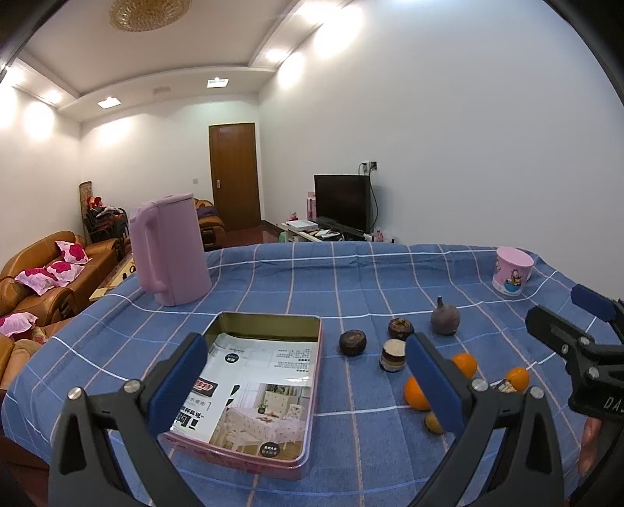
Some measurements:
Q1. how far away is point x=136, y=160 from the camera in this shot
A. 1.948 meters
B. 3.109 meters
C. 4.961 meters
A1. B. 3.109 meters

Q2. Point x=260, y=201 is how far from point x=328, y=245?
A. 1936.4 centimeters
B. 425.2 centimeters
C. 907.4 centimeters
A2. B. 425.2 centimeters

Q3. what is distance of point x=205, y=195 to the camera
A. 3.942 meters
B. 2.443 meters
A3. A. 3.942 meters

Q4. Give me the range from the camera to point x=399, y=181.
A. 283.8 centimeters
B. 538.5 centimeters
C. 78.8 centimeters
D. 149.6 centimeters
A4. D. 149.6 centimeters

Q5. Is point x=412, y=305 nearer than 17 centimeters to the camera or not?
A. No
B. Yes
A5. A. No

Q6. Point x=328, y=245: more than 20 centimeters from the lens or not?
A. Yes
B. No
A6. A. Yes

